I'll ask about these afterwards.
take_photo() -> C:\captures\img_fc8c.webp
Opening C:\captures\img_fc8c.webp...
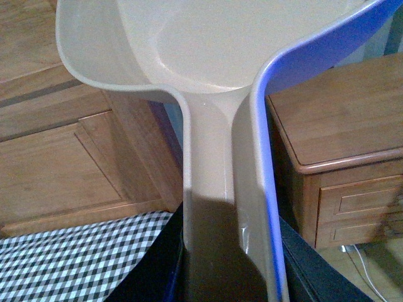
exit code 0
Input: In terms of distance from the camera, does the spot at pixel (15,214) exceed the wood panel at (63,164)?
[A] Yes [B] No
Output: A
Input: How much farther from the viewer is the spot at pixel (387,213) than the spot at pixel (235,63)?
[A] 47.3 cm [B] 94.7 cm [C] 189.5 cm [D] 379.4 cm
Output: A
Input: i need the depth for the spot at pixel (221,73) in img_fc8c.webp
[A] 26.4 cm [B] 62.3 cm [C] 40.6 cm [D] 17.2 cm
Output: D
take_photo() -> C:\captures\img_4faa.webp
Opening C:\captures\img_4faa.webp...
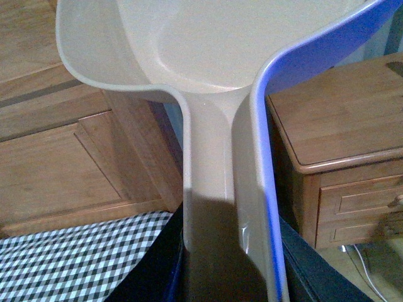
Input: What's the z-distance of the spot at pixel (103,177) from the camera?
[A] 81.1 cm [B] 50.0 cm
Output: B
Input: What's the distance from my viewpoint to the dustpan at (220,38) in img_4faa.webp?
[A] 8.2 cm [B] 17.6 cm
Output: B
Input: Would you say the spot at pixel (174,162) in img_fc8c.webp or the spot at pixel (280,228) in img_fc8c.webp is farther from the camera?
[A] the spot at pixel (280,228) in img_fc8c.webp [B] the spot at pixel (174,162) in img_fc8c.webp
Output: B
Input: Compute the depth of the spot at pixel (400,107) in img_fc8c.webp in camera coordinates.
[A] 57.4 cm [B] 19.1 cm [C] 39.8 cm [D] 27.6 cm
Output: A
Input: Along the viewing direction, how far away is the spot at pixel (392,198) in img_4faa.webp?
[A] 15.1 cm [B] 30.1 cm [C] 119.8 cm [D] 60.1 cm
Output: D
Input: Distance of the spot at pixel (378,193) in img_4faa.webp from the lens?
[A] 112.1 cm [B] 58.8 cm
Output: B
